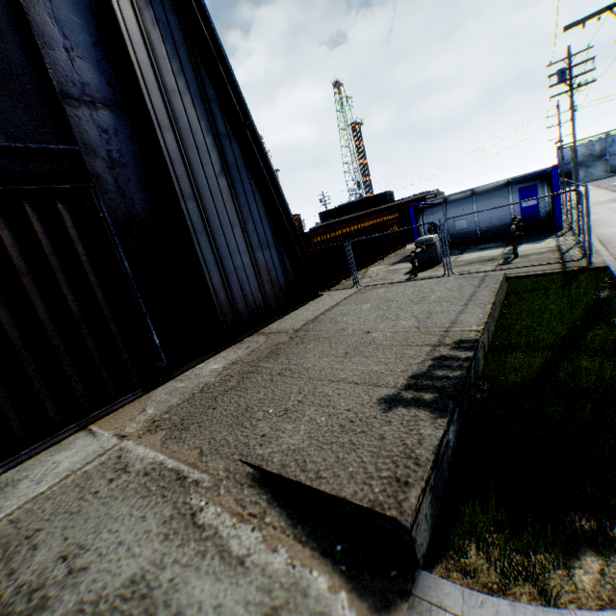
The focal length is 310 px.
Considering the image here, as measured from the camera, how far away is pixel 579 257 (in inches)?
350

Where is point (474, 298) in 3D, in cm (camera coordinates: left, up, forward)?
(-380, 21, 700)

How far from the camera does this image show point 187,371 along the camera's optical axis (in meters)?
7.34

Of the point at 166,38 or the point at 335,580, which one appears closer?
the point at 335,580

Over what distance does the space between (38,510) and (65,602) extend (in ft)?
5.86

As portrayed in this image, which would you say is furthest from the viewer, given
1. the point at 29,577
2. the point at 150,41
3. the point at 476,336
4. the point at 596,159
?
the point at 596,159

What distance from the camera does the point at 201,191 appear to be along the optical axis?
8406 millimetres

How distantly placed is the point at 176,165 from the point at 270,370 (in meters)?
5.83

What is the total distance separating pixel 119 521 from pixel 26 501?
185 cm

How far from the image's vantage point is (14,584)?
111 inches

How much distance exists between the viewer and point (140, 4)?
741 centimetres

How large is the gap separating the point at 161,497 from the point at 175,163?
24.7 feet

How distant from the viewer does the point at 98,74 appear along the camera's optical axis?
6.59m

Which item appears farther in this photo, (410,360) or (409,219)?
(409,219)

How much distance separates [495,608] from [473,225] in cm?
1793

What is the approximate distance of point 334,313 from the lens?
8945mm

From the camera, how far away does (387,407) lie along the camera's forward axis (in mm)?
3922

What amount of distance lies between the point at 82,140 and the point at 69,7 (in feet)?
8.84

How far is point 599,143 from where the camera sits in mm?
46000

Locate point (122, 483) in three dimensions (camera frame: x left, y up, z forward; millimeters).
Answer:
(2305, -2185, 3832)

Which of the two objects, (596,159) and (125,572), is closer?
(125,572)

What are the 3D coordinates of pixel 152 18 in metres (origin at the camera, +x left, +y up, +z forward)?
(3.85, 7.17, 7.64)

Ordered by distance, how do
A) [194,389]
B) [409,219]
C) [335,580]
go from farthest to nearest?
[409,219], [194,389], [335,580]
